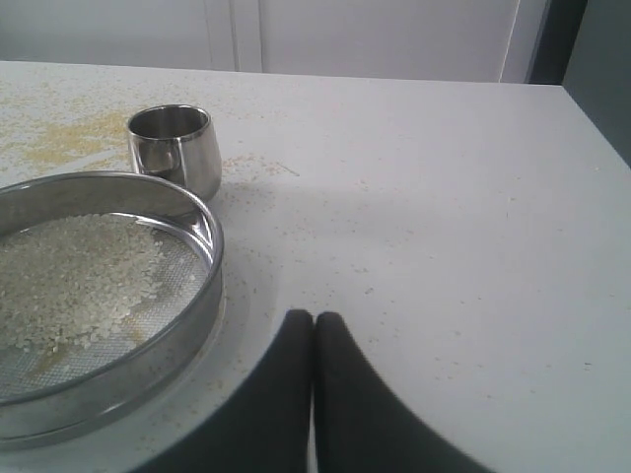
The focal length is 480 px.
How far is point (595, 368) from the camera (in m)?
0.31
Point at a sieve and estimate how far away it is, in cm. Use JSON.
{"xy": [57, 396], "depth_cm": 23.6}
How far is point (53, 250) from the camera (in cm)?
37.0
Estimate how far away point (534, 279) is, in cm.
37.2
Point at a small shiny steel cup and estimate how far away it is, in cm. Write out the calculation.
Pixel: (174, 148)
Endpoints: (131, 161), (218, 148)
Size in pixels = √((218 − 131)² + (161 − 148)²) = 88 px
Actual size ≈ 7.5 cm
Distance from the camera = focal length × actual size / size in pixels = 480 × 7.5 / 88 = 40.9 cm
